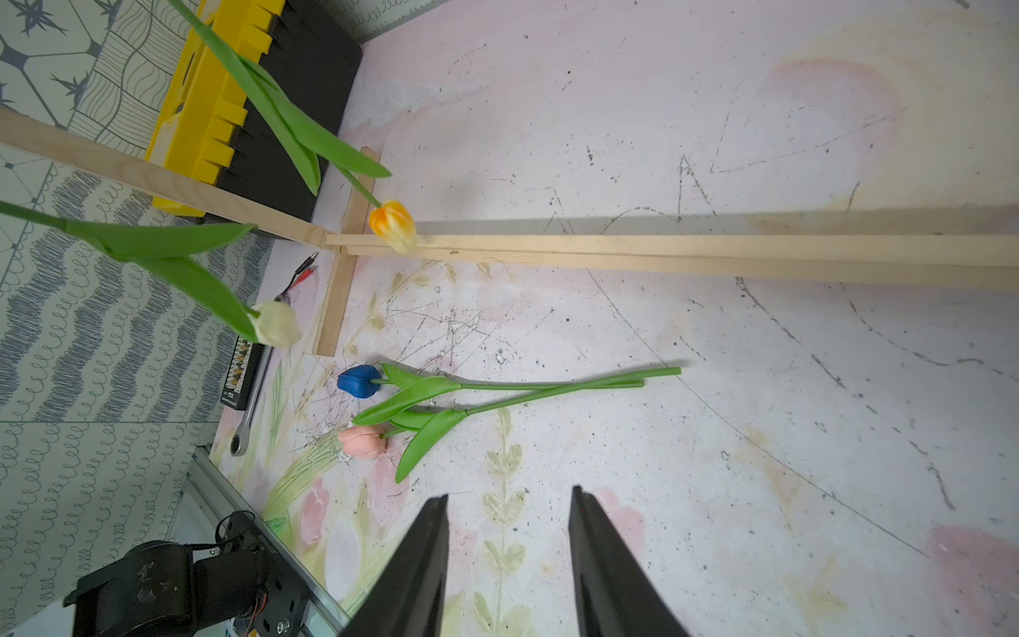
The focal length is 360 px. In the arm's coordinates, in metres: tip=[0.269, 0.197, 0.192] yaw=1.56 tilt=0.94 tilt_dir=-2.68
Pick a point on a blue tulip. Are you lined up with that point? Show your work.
Blue tulip: pixel (355, 379)
Going straight down, the gripper lands at: (647, 475)
Gap right in the picture ≈ -0.279 m
Gap up in the picture ≈ 0.076 m
Picture right, in the arm's axes = (cos(yaw), sin(yaw)) = (cos(1.56), sin(1.56)) = (0.011, 1.000)
Picture up, in the arm's axes = (-sin(yaw), cos(yaw)) = (-1.000, 0.011)
Move = gap right · picture right + gap up · picture up = -0.279 · (0.011, 1.000) + 0.076 · (-1.000, 0.011) = (-0.079, -0.278) m
Goal = tip + move = (0.269, 0.197) + (-0.079, -0.278) = (0.190, -0.081) m
Distance to move = √((-0.079)² + (-0.278)²) = 0.289 m
Lined up (within 0.02 m)? 0.289 ≥ 0.02, so no
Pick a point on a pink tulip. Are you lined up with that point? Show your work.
Pink tulip: pixel (362, 443)
Going straight down, the gripper lands at: (647, 475)
Gap right in the picture ≈ -0.261 m
Gap up in the picture ≈ 0.016 m
Picture right, in the arm's axes = (cos(yaw), sin(yaw)) = (cos(1.56), sin(1.56)) = (0.011, 1.000)
Picture up, in the arm's axes = (-sin(yaw), cos(yaw)) = (-1.000, 0.011)
Move = gap right · picture right + gap up · picture up = -0.261 · (0.011, 1.000) + 0.016 · (-1.000, 0.011) = (-0.019, -0.261) m
Goal = tip + move = (0.269, 0.197) + (-0.019, -0.261) = (0.250, -0.064) m
Distance to move = √((-0.019)² + (-0.261)²) = 0.262 m
Lined up (within 0.02 m)? 0.262 ≥ 0.02, so no
